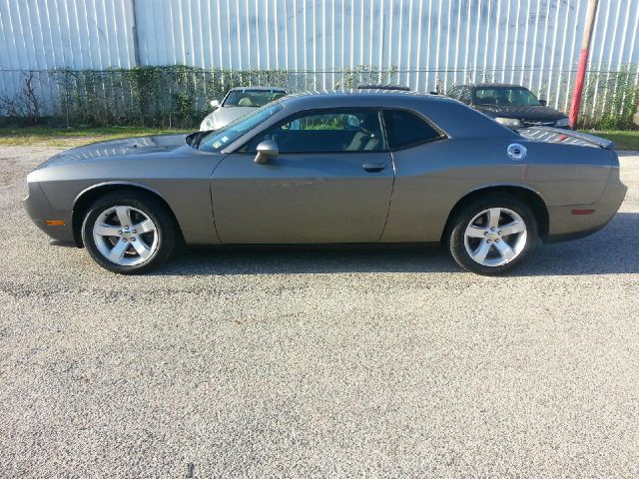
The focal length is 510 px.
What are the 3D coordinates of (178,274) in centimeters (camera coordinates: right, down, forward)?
(-117, 29, 427)

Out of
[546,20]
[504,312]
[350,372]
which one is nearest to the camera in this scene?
[350,372]

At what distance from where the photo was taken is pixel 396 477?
219 cm

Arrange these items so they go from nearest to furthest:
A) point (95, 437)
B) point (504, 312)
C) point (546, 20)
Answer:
point (95, 437) < point (504, 312) < point (546, 20)

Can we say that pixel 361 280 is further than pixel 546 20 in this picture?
No

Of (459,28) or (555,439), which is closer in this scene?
(555,439)

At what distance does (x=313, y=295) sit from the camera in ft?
12.8

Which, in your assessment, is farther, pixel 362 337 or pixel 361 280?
pixel 361 280

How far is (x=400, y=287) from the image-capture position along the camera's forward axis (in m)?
4.06

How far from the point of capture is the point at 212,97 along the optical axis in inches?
636

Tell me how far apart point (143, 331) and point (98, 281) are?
101 centimetres

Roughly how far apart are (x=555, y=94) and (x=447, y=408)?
16.3m

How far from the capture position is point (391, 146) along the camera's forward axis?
412cm

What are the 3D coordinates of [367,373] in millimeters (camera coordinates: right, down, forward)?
(276, 764, 2930)

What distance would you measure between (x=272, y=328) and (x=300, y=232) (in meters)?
1.00

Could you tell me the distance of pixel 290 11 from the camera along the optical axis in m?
16.0

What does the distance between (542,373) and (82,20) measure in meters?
17.6

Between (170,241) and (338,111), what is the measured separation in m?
1.73

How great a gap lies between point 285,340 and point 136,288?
143 centimetres

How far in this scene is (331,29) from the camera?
16125mm

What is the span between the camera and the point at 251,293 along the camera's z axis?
3.94 meters

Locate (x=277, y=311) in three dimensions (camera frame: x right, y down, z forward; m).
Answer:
(-0.30, 0.51, 3.65)

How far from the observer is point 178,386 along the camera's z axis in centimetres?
280
